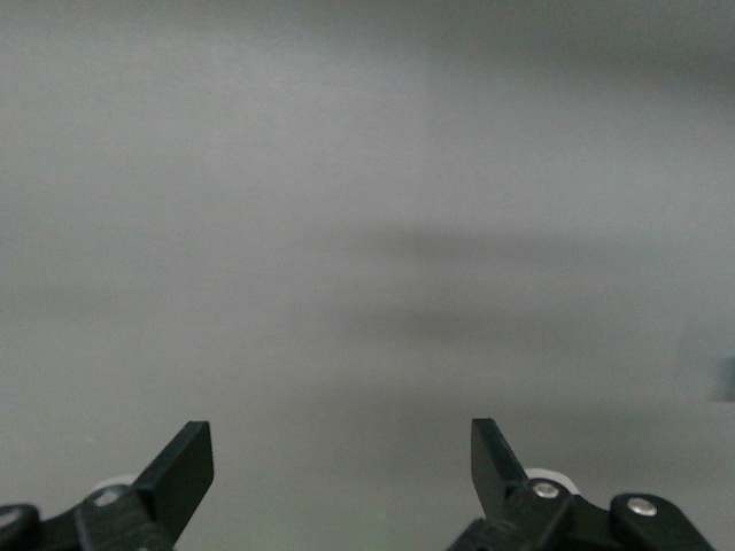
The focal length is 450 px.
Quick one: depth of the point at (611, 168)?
That's 47.2 centimetres.
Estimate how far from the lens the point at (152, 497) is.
I'd estimate 11.3 centimetres.
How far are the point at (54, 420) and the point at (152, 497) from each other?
Estimated: 56.4 centimetres.
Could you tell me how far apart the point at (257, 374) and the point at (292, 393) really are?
Around 4.7 centimetres.
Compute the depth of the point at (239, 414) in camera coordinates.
About 55.1 centimetres.
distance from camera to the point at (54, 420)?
It's 54.9 centimetres away.
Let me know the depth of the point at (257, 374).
The camera is 53.5 centimetres from the point at (257, 374).
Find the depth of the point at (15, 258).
Looks like 48.8 centimetres.
